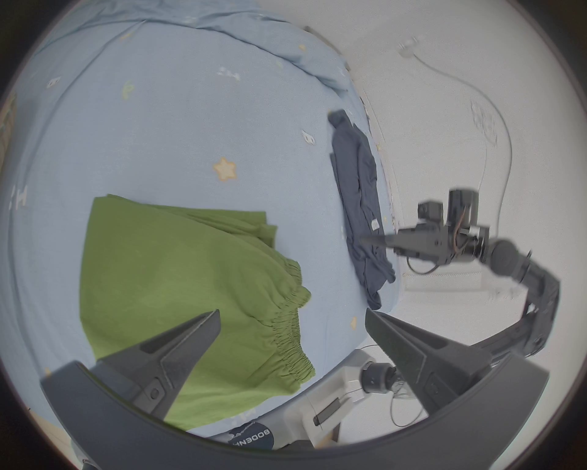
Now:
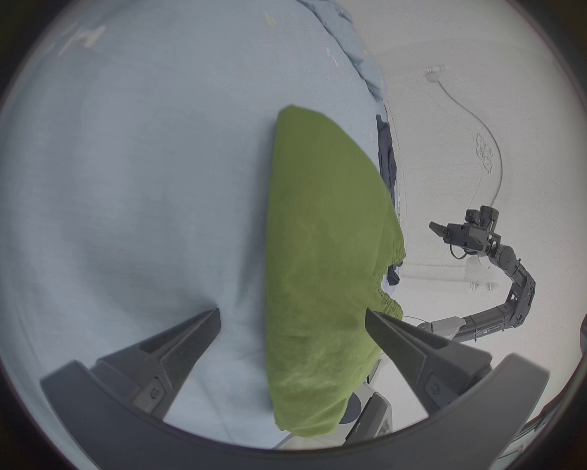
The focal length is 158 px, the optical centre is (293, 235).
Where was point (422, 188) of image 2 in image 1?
[418, 181]
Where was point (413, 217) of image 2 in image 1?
[412, 218]
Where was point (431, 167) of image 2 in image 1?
[424, 154]
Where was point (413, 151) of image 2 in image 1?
[401, 141]
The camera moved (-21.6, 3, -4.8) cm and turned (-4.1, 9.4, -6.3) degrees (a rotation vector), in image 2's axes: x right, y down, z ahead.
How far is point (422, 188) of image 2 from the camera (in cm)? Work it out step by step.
In image 1: (418, 181)
Lens distortion: too large to triangulate
Estimated depth: about 69.9 cm
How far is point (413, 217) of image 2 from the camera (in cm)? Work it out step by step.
In image 1: (412, 218)
Lens distortion: too large to triangulate
Estimated depth: about 73.9 cm
